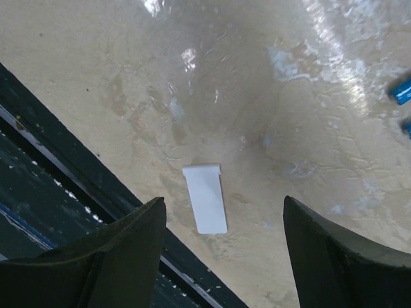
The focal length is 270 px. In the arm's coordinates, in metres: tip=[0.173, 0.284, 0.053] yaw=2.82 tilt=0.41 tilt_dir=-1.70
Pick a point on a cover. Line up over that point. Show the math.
Cover: pixel (206, 197)
Where the gripper would land: (230, 166)
Offset right in the picture ≈ -0.017 m
Offset up in the picture ≈ -0.027 m
Picture right, in the arm's axes = (cos(yaw), sin(yaw)) = (cos(2.82), sin(2.82)) = (-0.949, 0.316)
Picture up, in the arm's axes = (-sin(yaw), cos(yaw)) = (-0.316, -0.949)
Move = offset right · picture right + offset up · picture up = -0.017 · (-0.949, 0.316) + (-0.027) · (-0.316, -0.949) = (0.025, 0.020) m
New position = tip + move = (0.173, 0.284) + (0.025, 0.020) = (0.198, 0.304) m
Length of the move = √(0.025² + 0.020²) = 0.032 m
Lined up before moving (within 0.02 m)? 0.032 ≥ 0.02, so no
